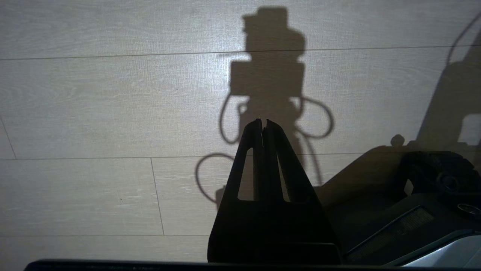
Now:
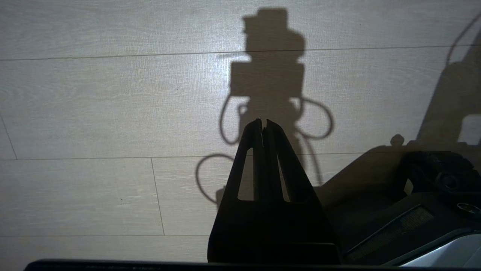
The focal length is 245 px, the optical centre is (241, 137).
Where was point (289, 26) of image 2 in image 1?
[289, 26]
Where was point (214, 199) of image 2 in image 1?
[214, 199]
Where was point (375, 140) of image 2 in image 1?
[376, 141]
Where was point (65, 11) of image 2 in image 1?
[65, 11]
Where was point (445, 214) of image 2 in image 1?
[446, 215]
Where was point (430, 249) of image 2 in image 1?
[431, 250]
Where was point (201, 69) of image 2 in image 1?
[201, 68]
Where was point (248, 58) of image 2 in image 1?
[248, 58]
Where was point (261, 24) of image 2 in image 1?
[261, 24]
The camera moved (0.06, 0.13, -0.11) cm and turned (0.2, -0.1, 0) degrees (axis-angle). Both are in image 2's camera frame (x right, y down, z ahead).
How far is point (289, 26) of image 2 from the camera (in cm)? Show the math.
In image 1: (289, 26)
Lens distortion: small
Without the rotation = (289, 26) rotated by (-0.2, 0.1, 0) degrees = (289, 27)
Disparity in y = 27 - 26 = 1 px, too small to triangulate
Estimated depth ~ 40.9 cm
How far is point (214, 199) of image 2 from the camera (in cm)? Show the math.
In image 1: (214, 199)
Lens distortion: small
Without the rotation = (214, 199) rotated by (-0.2, 0.1, 0) degrees = (214, 200)
Disparity in y = 200 - 199 = 1 px, too small to triangulate
Estimated depth ~ 52.5 cm
